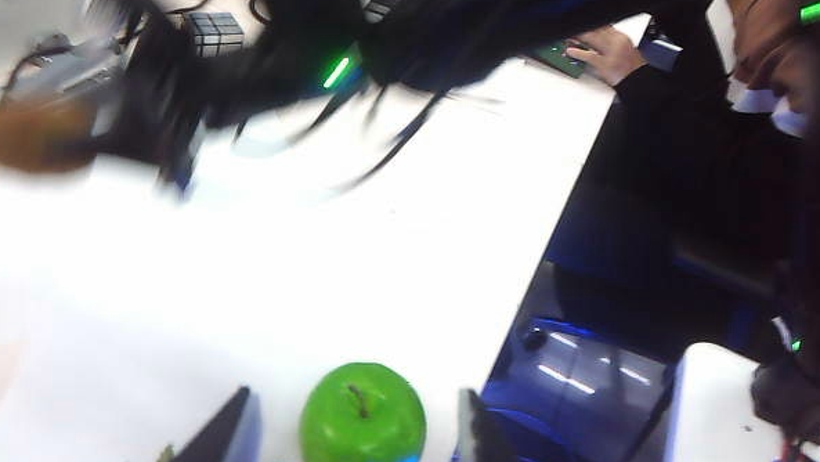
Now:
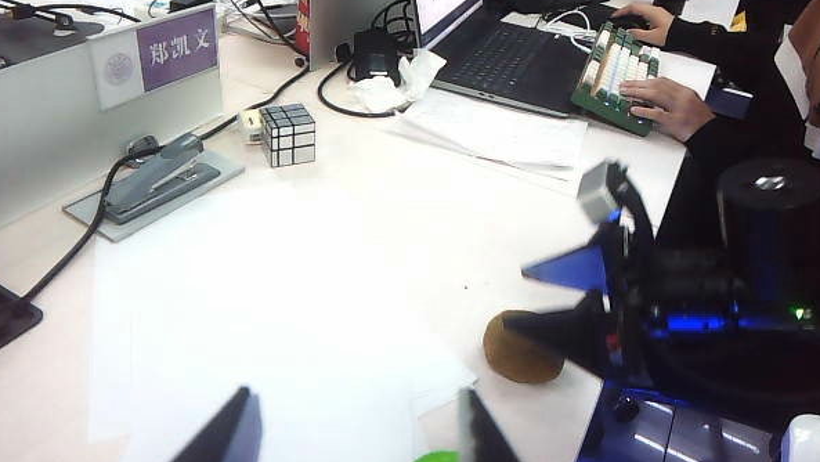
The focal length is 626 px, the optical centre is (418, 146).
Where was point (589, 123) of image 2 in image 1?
[525, 60]
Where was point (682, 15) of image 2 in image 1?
out of view
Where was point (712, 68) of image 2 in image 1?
[647, 18]
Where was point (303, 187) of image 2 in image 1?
hidden
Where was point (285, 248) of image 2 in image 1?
[206, 161]
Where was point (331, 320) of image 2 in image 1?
[251, 235]
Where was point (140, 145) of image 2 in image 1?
[49, 43]
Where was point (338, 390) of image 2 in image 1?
[255, 303]
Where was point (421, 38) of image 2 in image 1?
out of view
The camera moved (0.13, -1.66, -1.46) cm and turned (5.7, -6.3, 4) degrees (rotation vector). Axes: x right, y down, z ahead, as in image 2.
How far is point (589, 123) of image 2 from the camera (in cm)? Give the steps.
Same point in image 1: (525, 60)
Lens distortion: small
With the camera's turn undone = (525, 60) rotated by (-5.7, 6.3, -4) degrees = (592, 112)
Shift in y = 112 - 123 = -11 px
Pixels from centre = 112 - 146 = -34 px
Depth = (focal length * move down - pixels from centre * move ahead) / shift = (626 * (-1.66) - (-34) * (-1.46)) / (-11) = (-1039.16 - 49.64) / (-11) = -1088.8 / (-11) = 99.0 cm
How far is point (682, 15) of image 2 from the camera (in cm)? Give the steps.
Same point in image 1: out of view, so can't triangulate
Depth by eye ~ 157.5 cm
